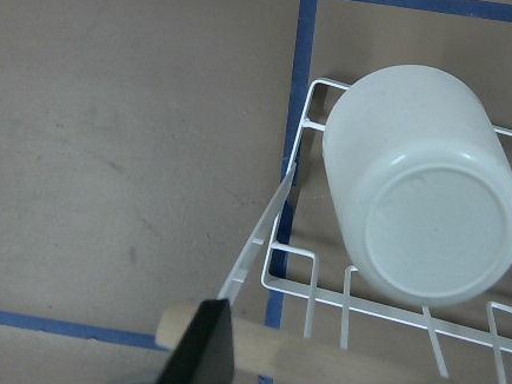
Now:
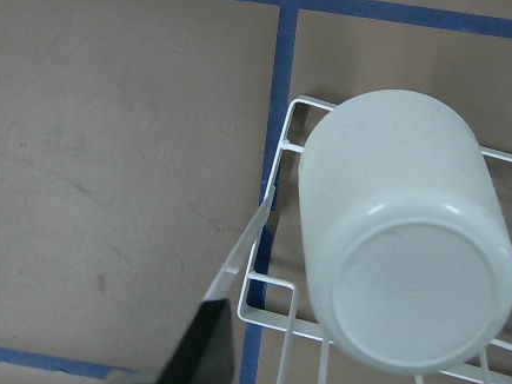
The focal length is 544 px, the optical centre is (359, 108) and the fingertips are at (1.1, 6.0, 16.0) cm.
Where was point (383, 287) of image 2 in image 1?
[408, 227]
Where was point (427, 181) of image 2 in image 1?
[445, 135]
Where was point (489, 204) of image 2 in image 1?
[499, 155]
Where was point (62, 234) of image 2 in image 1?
[96, 209]
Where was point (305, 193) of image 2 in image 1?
[332, 156]
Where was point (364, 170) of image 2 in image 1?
[388, 128]
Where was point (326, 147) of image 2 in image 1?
[352, 113]
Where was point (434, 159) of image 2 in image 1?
[451, 119]
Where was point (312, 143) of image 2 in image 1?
[338, 112]
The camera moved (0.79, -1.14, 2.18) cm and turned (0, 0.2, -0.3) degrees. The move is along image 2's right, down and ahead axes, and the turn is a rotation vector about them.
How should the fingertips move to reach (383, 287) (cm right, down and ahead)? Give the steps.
Match in image 1: (408, 227)
Lens distortion: small
Without the rotation = (408, 227) rotated by (0, -0.2, 0.3) degrees = (405, 227)
Parallax in y = 227 − 287 = -60 px
Pixels from centre = 227 − 108 = 119 px
Depth = (focal length × move down − pixels from centre × move ahead) / parallax = (544 × (-1.14) − 119 × 2.18) / (-60) = (-620.16 − 259.42) / (-60) = -879.58 / (-60) = 14.7 cm
Right of the camera = (x − centre x) × depth / focal length = (383 − 359) × 14.7 / 544 = 0.6 cm
Down from the camera = (y − centre y) × depth / focal length = (287 − 108) × 14.7 / 544 = 4.8 cm
Offset = (right, down, depth) − fingertips = (0.6, 4.8, 14.7) − (1.1, 6.0, 16.0) = (-0.5, -1.2, -1.3) cm
If I closed now, would that point be between the fingertips? maybe
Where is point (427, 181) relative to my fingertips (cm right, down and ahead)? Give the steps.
Match in image 1: (445, 135)
Lens distortion: small
Without the rotation = (445, 135) rotated by (0, -0.2, 0.3) degrees = (443, 135)
Parallax in y = 135 − 181 = -46 px
Pixels from centre = 135 − 108 = 27 px
Depth = (focal length × move down − pixels from centre × move ahead) / parallax = (544 × (-1.14) − 27 × 2.18) / (-46) = (-620.16 − 58.86) / (-46) = -679.02 / (-46) = 14.8 cm
Right of the camera = (x − centre x) × depth / focal length = (427 − 359) × 14.8 / 544 = 1.9 cm
Down from the camera = (y − centre y) × depth / focal length = (181 − 108) × 14.8 / 544 = 2.0 cm
Offset = (right, down, depth) − fingertips = (1.9, 2.0, 14.8) − (1.1, 6.0, 16.0) = (0.8, -4.0, -1.2) cm
If I closed now, would that point be between the fingertips? no
